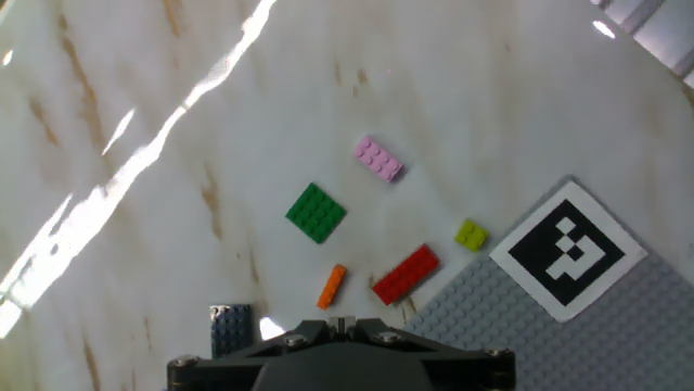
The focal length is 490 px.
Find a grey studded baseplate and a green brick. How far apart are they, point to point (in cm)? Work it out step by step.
Grey studded baseplate: pixel (620, 348), depth: about 31.6 cm
Green brick: pixel (317, 213), depth: about 34.5 cm
Gap across the image: about 21.5 cm
Depth gap = 34.5 - 31.6 = 2.9 cm
Distance = sqrt(gap across the image^2 + depth gap^2) = sqrt(21.5^2 + 2.9^2) = 21.7 cm
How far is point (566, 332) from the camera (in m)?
0.322
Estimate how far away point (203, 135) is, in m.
0.359
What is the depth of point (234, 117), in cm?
35.3
